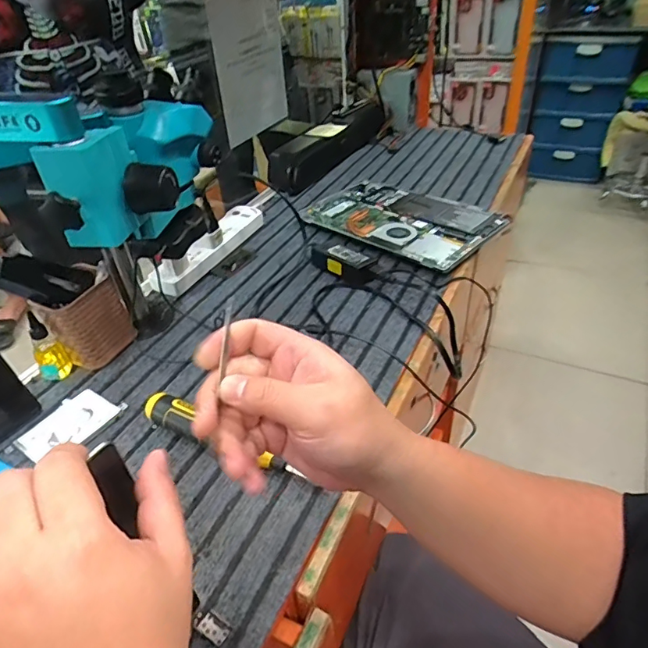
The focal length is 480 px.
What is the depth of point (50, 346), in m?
0.594
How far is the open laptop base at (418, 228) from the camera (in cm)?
86.7
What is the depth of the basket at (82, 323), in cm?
62.5
